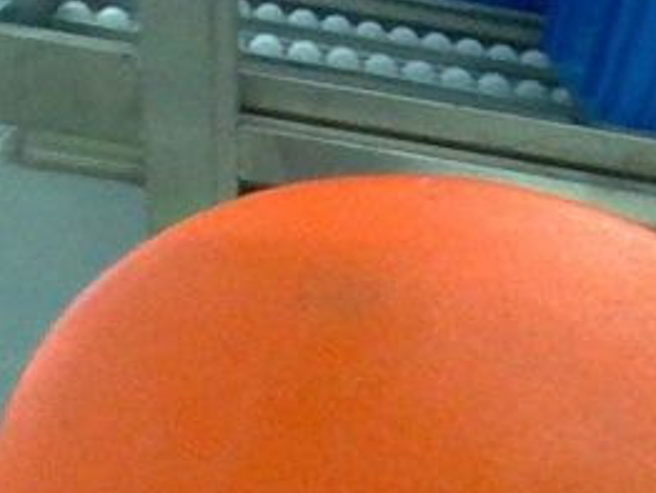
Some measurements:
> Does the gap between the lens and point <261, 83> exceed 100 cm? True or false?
false
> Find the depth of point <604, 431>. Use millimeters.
67 mm, roughly.
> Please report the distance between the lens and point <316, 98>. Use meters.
Roughly 0.760 m.
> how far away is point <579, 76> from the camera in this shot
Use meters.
0.901 m.
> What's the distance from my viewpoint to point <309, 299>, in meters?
About 0.075 m from the camera.
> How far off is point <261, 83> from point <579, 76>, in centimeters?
About 29.9 cm.
